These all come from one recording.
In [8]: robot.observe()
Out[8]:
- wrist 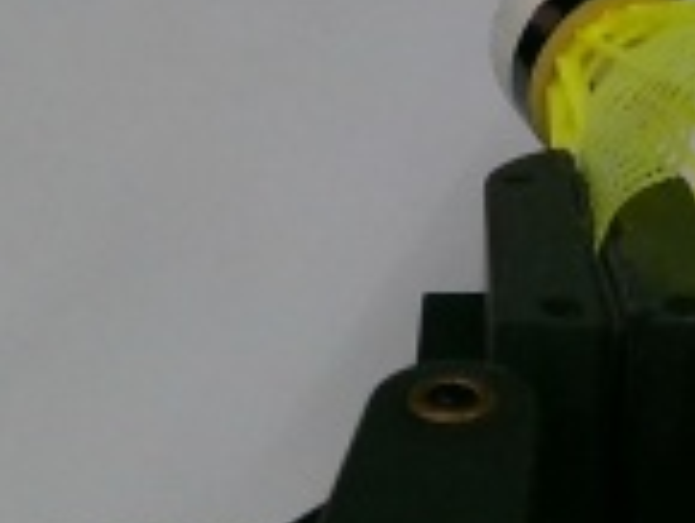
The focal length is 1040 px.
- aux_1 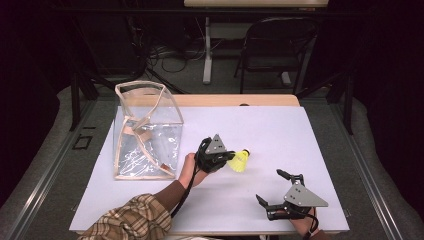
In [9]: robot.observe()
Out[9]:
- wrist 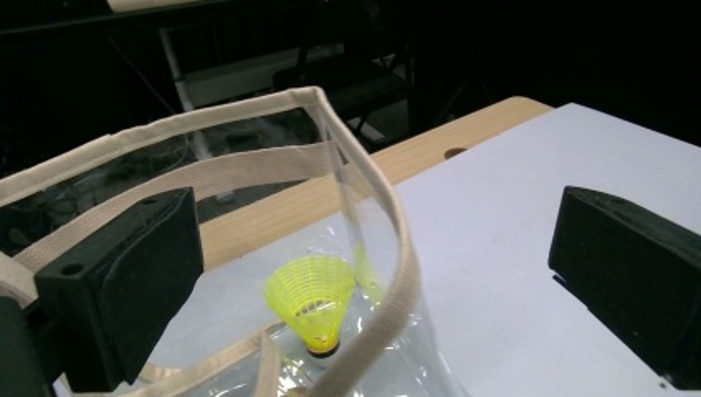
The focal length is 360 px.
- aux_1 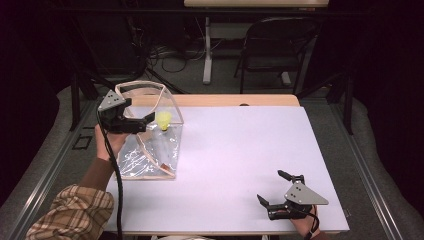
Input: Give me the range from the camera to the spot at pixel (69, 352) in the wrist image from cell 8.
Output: Approx. 222 mm.
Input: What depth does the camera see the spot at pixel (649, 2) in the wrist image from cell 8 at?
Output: Approx. 113 mm.
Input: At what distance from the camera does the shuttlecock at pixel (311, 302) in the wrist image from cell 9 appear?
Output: Approx. 267 mm.
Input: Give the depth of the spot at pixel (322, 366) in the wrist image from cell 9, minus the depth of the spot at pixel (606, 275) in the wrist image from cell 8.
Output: 180 mm.
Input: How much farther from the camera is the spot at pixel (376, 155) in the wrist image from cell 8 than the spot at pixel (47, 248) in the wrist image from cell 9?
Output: 64 mm.
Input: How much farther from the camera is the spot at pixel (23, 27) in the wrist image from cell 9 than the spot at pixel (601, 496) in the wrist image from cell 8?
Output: 628 mm.
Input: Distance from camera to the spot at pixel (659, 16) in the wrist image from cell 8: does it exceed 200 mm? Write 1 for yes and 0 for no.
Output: 0
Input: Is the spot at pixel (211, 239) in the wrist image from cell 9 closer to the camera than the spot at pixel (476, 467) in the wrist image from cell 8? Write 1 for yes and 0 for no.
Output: 0
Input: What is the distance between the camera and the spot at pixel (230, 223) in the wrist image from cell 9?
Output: Approx. 422 mm.
